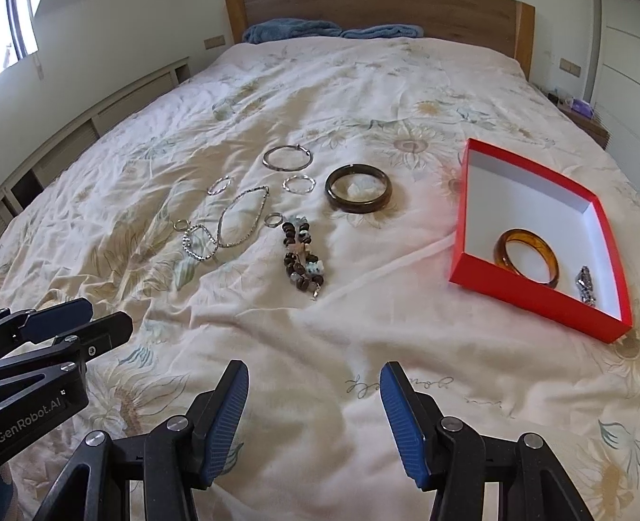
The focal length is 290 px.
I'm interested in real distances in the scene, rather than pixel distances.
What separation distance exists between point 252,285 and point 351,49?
1.194 meters

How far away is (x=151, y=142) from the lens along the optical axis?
0.565 m

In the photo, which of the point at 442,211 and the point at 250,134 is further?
the point at 250,134

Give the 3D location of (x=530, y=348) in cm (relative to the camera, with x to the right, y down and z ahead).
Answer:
(16.3, 6.2, 17.4)

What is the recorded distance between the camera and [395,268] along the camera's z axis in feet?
0.815

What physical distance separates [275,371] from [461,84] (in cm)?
91.2

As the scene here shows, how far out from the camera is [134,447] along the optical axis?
0.192ft

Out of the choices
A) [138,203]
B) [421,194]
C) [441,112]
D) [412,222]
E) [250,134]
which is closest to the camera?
[412,222]

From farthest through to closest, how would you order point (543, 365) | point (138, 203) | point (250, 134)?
1. point (250, 134)
2. point (138, 203)
3. point (543, 365)

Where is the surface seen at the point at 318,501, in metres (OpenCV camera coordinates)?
(0.000, 0.140, 0.128)

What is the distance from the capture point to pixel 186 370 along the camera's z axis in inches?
7.23

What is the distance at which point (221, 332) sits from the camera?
0.689 ft

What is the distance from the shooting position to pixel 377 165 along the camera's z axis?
34.7 centimetres

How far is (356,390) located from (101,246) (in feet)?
1.084

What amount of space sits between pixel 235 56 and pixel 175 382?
1564 millimetres

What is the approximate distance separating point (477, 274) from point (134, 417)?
27.6 cm

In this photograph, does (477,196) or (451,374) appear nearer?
(451,374)

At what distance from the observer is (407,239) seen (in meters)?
0.270

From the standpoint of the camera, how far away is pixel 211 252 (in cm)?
28.7

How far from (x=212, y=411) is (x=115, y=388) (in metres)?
0.152

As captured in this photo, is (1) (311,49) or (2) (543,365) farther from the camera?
(1) (311,49)

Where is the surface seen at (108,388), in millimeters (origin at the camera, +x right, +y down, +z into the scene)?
(-162, 93, 163)

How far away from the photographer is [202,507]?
4.74 inches
